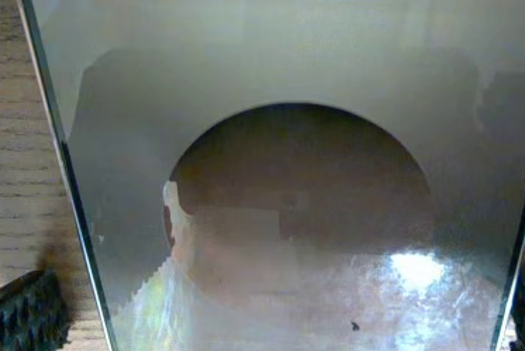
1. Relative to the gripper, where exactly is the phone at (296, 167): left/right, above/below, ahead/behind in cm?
0.1 cm right, 3.3 cm up, 0.2 cm back
